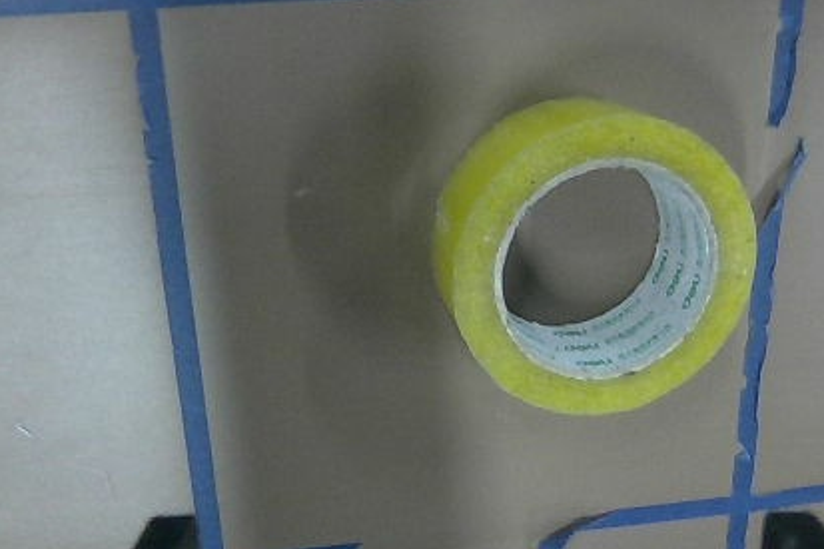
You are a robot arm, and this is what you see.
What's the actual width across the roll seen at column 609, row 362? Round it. 12 cm
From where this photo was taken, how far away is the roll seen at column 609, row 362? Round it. 35 cm
